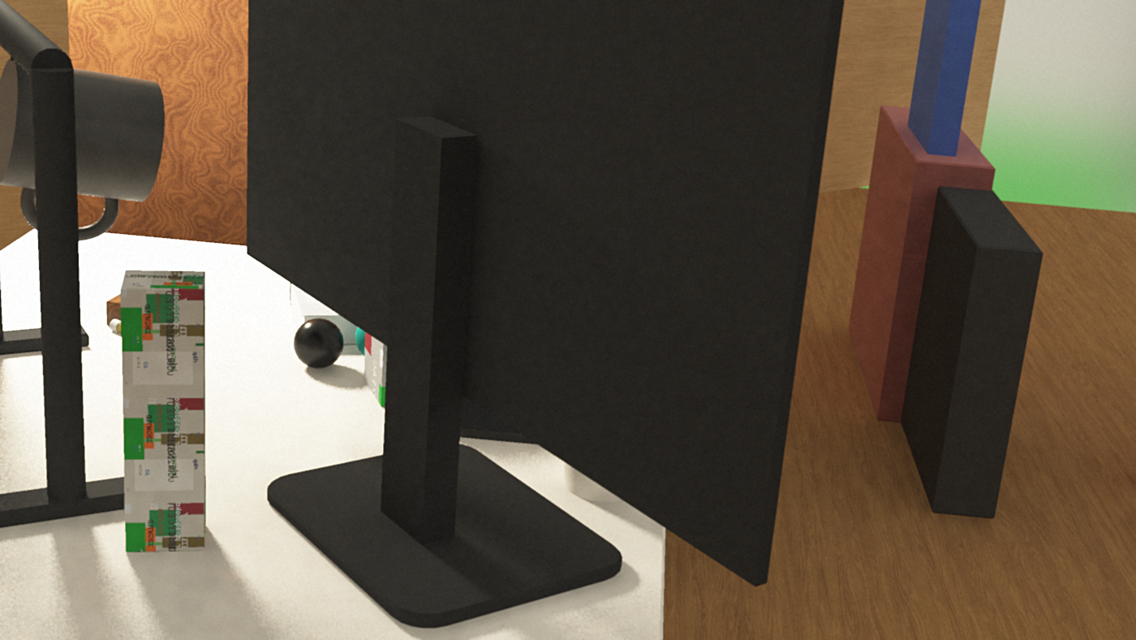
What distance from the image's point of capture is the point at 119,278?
1.489 metres

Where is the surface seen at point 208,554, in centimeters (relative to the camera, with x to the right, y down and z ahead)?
(-23.1, 15.1, 98.2)

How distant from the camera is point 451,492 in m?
0.996

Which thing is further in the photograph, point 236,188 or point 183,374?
point 236,188

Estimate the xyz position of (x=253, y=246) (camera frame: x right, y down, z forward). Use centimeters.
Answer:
(-25.0, -5.8, 121.5)

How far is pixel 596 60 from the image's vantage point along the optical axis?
817 millimetres

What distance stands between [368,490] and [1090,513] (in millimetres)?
2413

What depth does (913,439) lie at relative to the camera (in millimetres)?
3347

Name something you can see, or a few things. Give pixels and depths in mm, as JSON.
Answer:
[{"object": "ball", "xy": [318, 343], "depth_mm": 1278}, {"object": "mug", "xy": [102, 135], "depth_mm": 1048}]

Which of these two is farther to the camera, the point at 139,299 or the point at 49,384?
the point at 49,384

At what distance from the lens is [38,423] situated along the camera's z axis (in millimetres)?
1153

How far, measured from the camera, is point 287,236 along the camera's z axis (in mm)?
1161

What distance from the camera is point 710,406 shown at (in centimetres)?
77.8

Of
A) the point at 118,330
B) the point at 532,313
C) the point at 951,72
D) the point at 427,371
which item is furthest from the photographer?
the point at 951,72

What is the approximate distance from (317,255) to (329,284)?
0.026m

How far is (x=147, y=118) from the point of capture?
1.065m

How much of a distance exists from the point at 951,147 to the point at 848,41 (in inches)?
85.00

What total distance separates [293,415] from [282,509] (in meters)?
0.180
